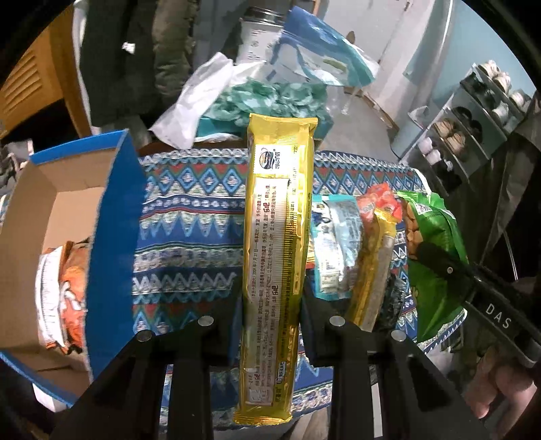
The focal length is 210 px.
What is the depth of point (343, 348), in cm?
6.2
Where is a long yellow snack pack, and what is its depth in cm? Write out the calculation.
Pixel: (271, 271)
Opposite edges: (243, 268), (304, 272)
Size in the image = sqrt((304 - 243)^2 + (272 - 268)^2) = 61 px
Real size ≈ 3.1 cm
Depth = focal length * real size / size in the image = 210 * 3.1 / 61 = 10.7 cm
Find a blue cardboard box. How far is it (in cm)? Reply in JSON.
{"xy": [112, 237], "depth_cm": 17.0}
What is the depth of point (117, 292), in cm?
17.1
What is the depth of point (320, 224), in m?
0.282
